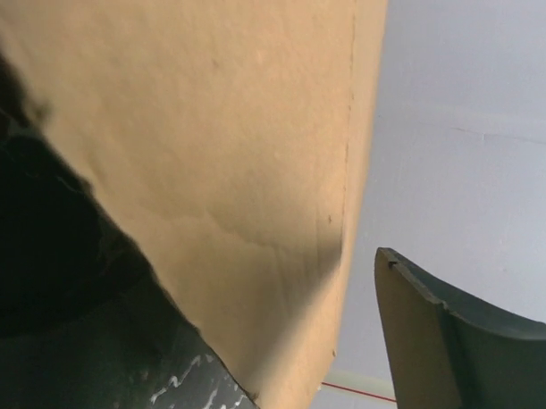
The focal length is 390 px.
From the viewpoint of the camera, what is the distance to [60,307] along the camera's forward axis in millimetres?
89

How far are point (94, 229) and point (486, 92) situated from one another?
2.128 ft

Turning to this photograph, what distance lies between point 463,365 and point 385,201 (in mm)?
560

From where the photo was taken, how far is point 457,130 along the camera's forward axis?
0.596m

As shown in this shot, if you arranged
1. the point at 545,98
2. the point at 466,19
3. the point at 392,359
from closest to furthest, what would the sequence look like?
the point at 392,359 < the point at 545,98 < the point at 466,19

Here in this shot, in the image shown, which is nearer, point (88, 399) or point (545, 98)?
point (88, 399)

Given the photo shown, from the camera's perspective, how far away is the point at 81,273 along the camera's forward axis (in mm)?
110

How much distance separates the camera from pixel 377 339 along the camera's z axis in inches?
22.70

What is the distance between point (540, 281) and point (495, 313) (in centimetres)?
57.5

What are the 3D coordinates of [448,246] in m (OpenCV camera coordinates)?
(0.267, 0.065, 0.572)

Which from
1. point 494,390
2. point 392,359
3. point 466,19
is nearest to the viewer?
point 494,390

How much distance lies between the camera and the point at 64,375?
0.230ft

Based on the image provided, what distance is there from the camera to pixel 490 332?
0.203 feet

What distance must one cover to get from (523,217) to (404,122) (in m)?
0.231

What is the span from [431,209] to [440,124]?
0.455 feet

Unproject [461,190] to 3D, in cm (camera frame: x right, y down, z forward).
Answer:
(29.2, -2.2, 58.1)

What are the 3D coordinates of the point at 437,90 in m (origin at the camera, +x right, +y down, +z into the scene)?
(0.268, -0.186, 0.614)

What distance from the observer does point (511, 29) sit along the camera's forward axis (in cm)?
60.1

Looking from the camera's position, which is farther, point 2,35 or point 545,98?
point 545,98

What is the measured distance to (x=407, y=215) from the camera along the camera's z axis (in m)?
0.595

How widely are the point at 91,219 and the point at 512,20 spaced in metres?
0.726

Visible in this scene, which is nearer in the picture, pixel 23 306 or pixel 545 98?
pixel 23 306

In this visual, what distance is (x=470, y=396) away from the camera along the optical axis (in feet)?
0.208
